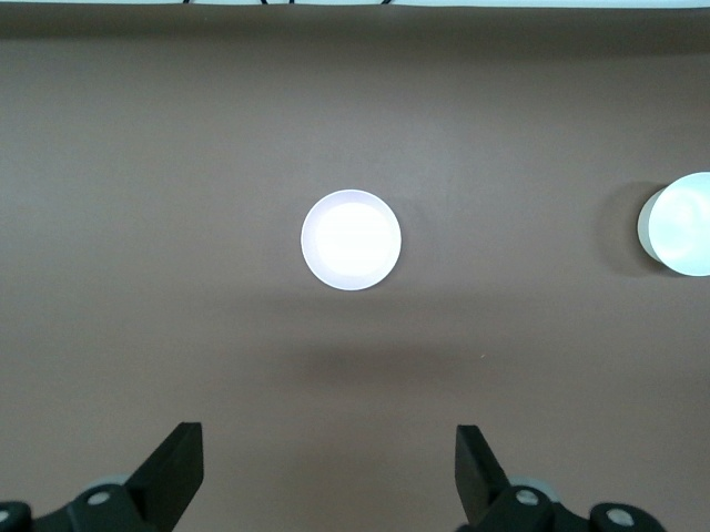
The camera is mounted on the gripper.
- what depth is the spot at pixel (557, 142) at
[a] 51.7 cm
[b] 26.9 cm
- a
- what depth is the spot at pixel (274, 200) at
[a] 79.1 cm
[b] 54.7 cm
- b
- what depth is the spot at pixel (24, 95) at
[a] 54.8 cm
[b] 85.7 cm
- a
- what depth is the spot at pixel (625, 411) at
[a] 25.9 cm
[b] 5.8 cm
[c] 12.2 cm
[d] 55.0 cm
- d
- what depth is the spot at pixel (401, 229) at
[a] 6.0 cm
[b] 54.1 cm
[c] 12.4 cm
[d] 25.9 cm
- b
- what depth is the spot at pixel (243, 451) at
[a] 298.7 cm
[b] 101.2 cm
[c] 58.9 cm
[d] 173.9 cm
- c
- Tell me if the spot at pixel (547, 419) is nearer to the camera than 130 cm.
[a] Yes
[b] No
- a
